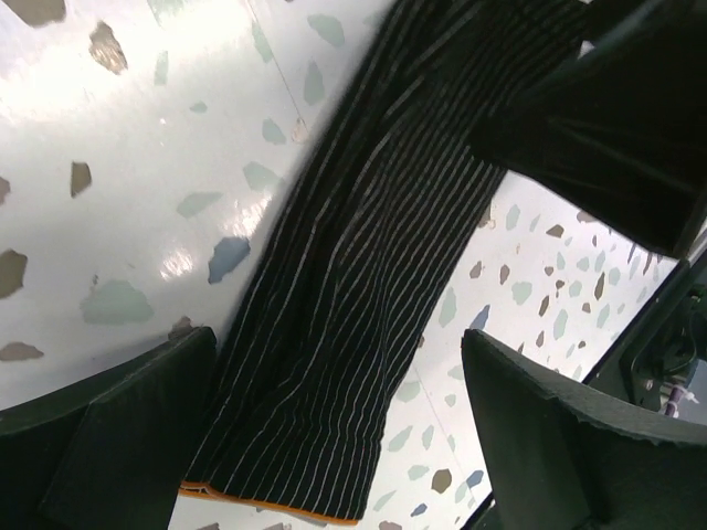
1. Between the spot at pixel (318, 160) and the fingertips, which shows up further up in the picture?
The spot at pixel (318, 160).
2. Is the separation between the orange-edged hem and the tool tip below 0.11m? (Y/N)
Y.
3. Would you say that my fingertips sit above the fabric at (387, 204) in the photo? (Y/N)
N.
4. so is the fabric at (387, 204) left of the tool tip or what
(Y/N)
N.
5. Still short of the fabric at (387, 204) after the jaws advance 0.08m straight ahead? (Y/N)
N.
